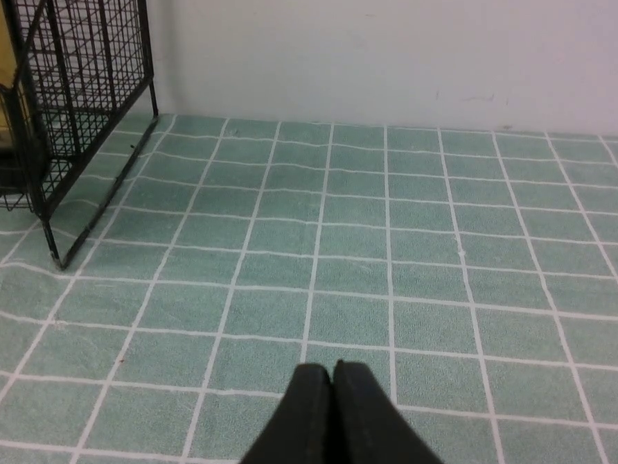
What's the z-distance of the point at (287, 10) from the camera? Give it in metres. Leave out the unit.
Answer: 0.531
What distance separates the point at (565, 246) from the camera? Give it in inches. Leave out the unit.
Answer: 17.0
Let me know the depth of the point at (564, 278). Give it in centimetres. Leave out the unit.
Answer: 40.1
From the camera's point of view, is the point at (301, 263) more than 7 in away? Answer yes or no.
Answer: yes
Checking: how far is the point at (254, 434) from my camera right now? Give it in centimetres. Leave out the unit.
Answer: 29.6
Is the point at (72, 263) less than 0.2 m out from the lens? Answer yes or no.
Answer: no
